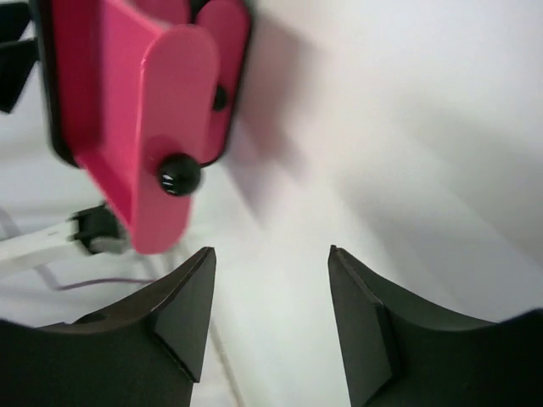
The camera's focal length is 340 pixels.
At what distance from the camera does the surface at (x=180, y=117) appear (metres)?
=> About 0.210 m from the camera.
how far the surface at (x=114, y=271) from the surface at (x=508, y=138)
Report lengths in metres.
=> Close to 1.226 m.
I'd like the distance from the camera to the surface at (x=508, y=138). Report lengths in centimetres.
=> Its depth is about 14.5 cm.
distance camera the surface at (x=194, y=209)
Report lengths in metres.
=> 0.524 m from the camera.
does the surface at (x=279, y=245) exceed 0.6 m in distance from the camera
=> no
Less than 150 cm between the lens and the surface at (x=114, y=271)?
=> yes
